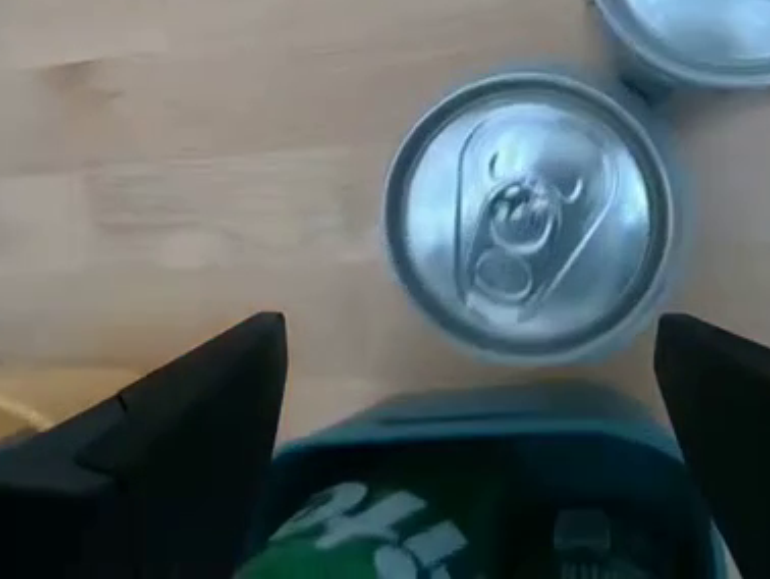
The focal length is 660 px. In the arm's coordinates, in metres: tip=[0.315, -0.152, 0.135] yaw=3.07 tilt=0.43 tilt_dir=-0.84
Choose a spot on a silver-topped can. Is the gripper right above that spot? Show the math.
Silver-topped can: pixel (530, 217)
Spot straight below the gripper: (493, 308)
Gap right in the image ~ 0.007 m
Gap up in the image ~ 0.018 m
Image right, in the arm's axes = (cos(yaw), sin(yaw)) = (cos(3.07), sin(3.07)) = (-0.997, 0.072)
Image up, in the arm's axes = (-sin(yaw), cos(yaw)) = (-0.072, -0.997)
Move = gap right * image right + gap up * image up = 0.007 * (-0.997, 0.072) + 0.018 * (-0.072, -0.997) = (-0.008, -0.017) m
Goal = tip + move = (0.315, -0.152) + (-0.008, -0.017) = (0.307, -0.169) m
Distance to move = sqrt((-0.008)**2 + (-0.017)**2) = 0.019 m
Lined up (within 0.02 m)? 0.019 < 0.02, so yes
